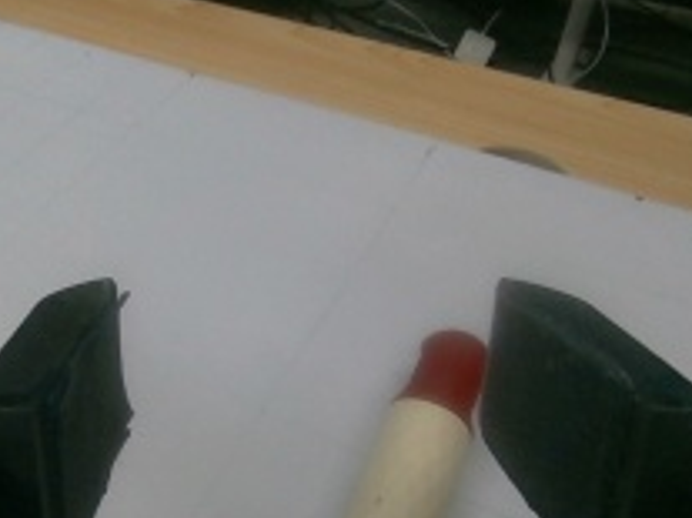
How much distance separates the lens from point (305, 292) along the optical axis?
0.250m

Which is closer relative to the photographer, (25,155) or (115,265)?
(115,265)

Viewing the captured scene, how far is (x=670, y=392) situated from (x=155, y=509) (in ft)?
0.490

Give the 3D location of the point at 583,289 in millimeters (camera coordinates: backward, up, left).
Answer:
(-259, -11, -79)

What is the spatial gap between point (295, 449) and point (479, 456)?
0.052 m

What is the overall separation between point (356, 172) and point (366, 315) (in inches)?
2.99

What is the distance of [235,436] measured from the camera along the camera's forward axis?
0.207 metres

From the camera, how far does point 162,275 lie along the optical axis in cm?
25.1

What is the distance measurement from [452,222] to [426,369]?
0.090m

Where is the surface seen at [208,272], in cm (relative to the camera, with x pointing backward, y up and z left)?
(-25.4, -0.5, 4.9)

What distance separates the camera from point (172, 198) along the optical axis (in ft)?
0.923

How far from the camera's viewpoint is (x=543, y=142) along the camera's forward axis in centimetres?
34.9

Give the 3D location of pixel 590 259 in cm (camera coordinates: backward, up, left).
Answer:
(-26.9, -0.1, -8.4)

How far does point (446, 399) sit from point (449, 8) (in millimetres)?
1757

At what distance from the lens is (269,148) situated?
0.306 metres

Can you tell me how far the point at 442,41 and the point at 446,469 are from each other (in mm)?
1660

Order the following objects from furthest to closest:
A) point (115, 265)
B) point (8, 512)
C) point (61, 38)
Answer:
point (61, 38)
point (115, 265)
point (8, 512)

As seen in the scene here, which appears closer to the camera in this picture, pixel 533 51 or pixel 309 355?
pixel 309 355

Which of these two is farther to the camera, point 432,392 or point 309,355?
point 309,355

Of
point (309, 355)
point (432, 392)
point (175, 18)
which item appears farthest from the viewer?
point (175, 18)

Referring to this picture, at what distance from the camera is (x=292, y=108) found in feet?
1.077

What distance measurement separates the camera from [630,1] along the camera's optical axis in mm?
1908

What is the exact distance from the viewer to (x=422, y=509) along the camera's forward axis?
175 mm
